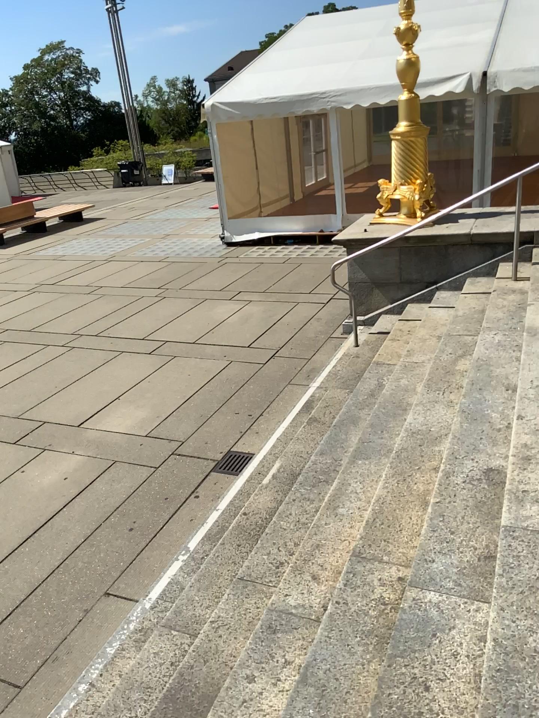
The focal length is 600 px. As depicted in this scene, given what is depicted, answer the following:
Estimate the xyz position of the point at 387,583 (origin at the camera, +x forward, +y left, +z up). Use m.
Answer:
(2.37, -0.47, -0.92)

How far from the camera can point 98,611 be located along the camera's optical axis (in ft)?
10.8

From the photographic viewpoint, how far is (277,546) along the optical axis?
3051 millimetres

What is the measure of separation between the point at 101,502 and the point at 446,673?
3073 millimetres

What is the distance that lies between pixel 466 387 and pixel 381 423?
572 millimetres

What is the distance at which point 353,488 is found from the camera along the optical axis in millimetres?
3229

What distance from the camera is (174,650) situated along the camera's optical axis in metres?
2.64

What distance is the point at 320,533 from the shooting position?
2.96 metres

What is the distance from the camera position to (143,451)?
500cm

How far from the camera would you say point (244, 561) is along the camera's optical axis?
307cm

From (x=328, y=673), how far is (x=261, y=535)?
1.25m

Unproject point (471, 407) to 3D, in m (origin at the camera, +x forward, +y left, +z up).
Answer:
(3.40, -1.16, -0.32)

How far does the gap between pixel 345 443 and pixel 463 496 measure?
4.28 ft

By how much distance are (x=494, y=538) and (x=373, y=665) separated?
664 mm

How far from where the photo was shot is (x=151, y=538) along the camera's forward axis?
3852 mm

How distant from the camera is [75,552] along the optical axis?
151 inches

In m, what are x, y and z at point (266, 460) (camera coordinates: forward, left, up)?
(4.27, 0.01, -0.78)

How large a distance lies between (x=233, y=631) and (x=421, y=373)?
7.91 feet
